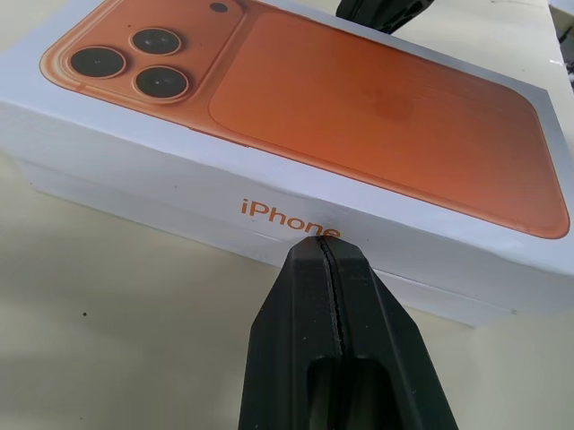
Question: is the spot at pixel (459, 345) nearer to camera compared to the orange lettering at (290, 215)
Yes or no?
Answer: No.

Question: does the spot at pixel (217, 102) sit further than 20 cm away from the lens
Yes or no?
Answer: No.

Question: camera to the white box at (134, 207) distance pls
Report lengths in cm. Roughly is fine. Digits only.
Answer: 12

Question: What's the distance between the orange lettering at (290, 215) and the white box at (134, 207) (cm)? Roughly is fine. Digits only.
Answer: 6

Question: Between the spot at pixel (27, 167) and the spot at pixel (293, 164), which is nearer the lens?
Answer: spot at pixel (293, 164)

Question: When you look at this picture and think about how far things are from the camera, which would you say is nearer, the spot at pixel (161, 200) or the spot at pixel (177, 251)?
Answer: spot at pixel (161, 200)

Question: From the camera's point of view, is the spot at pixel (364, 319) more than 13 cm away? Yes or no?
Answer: No.

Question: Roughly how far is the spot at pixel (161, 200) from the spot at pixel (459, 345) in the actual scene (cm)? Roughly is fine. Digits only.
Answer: 12

